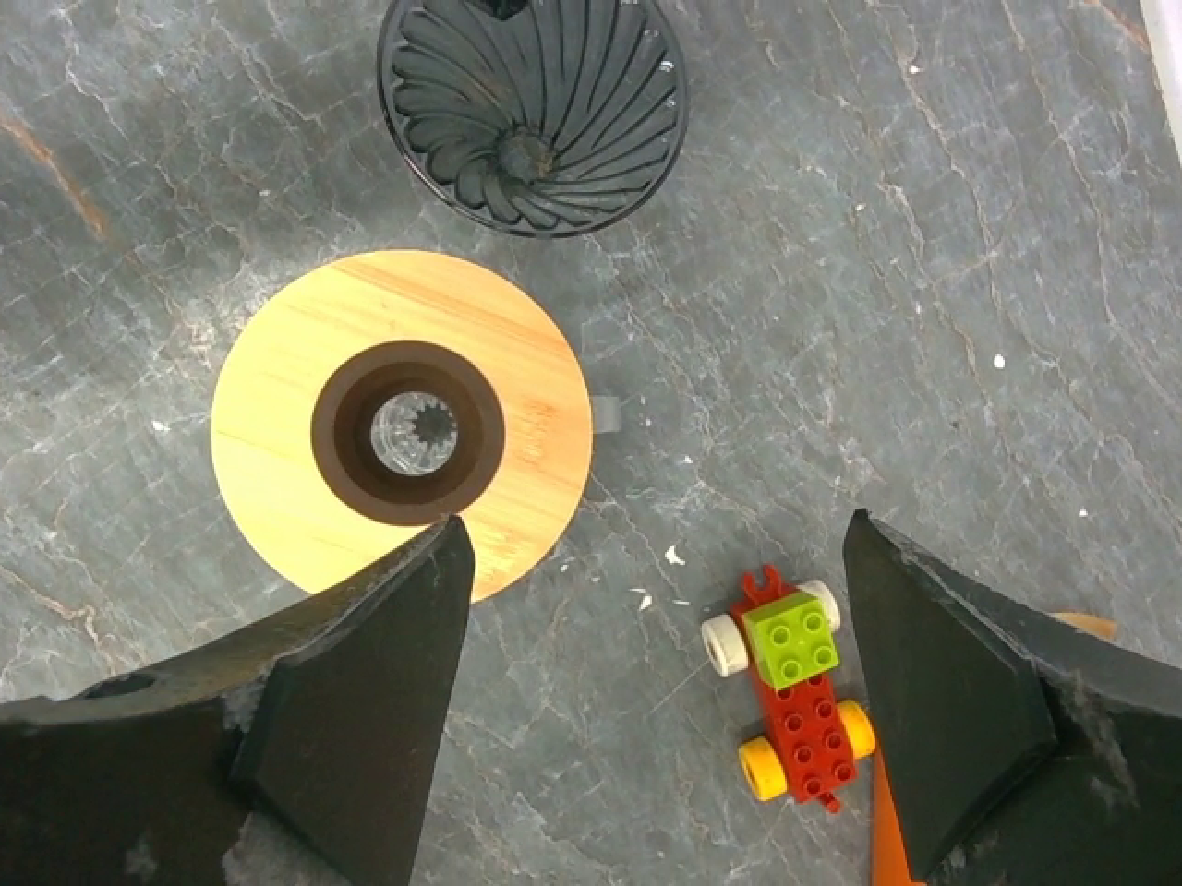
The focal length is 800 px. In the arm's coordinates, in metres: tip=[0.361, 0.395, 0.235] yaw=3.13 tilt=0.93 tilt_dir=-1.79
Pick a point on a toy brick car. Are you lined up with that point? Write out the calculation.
Toy brick car: pixel (793, 683)
Spot straight below the gripper: (563, 499)
Gap right in the image ~ 0.106 m
Gap up in the image ~ -0.085 m
Image right, in the arm's axes = (cos(yaw), sin(yaw)) = (cos(3.13), sin(3.13)) = (-1.000, 0.012)
Image up, in the arm's axes = (-sin(yaw), cos(yaw)) = (-0.012, -1.000)
Move = gap right * image right + gap up * image up = 0.106 * (-1.000, 0.012) + (-0.085) * (-0.012, -1.000) = (-0.105, 0.086) m
Target = tip + move = (0.361, 0.395) + (-0.105, 0.086) = (0.256, 0.481) m
Distance to move = sqrt((-0.105)**2 + 0.086**2) = 0.136 m
Lined up (within 0.02 m)? 0.136 >= 0.02, so no
